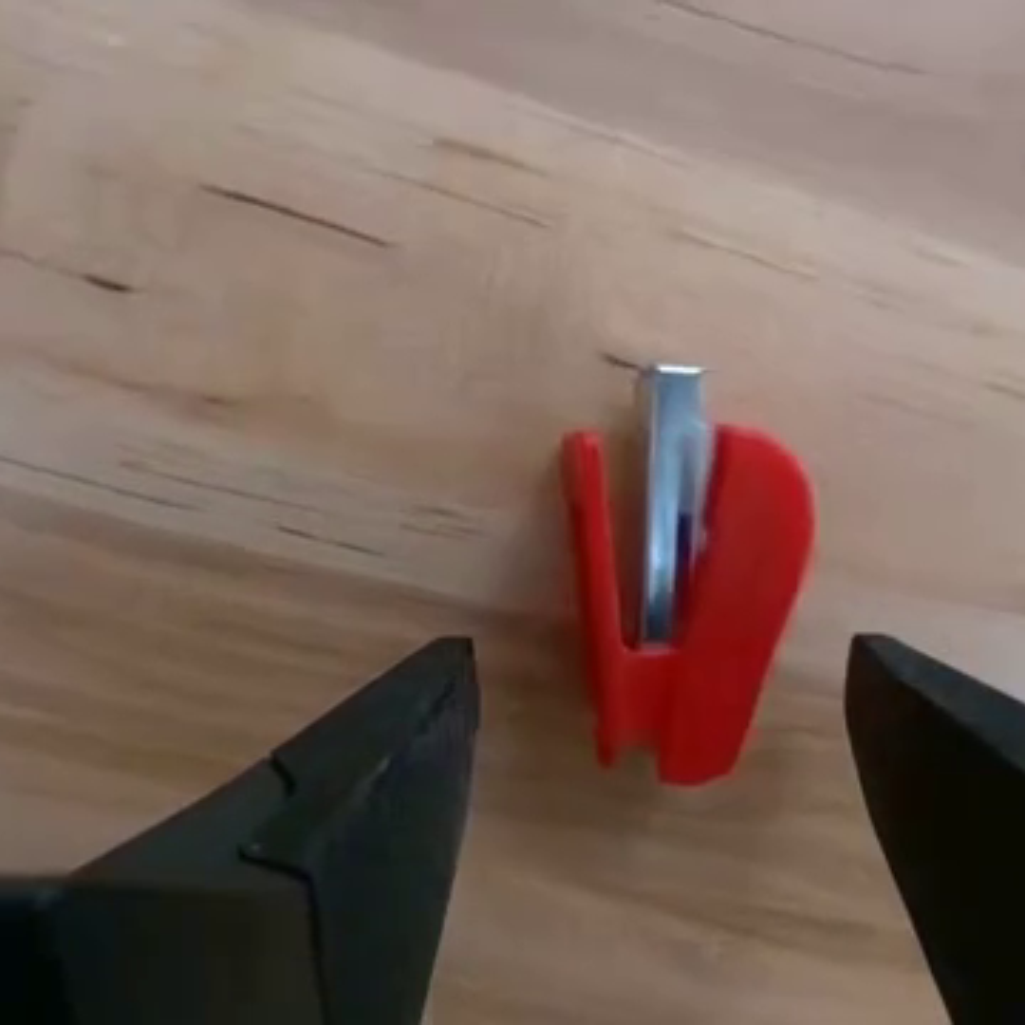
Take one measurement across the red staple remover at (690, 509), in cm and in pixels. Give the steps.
True size ~ 4.7 cm
Edges: (674, 368), (722, 773)
Size in the image = sqrt((722 - 674)**2 + (773 - 368)**2) = 408 px
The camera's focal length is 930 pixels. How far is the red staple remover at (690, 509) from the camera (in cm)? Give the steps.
Distance = focal length * true size / size in the image = 930 * 4.7 / 408 = 10.7 cm
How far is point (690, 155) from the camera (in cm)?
11.1
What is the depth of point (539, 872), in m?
0.115
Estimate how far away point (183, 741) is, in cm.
10.5
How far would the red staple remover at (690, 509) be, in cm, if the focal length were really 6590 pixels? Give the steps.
Distance = focal length * true size / size in the image = 6590 * 4.7 / 408 = 75.9 cm
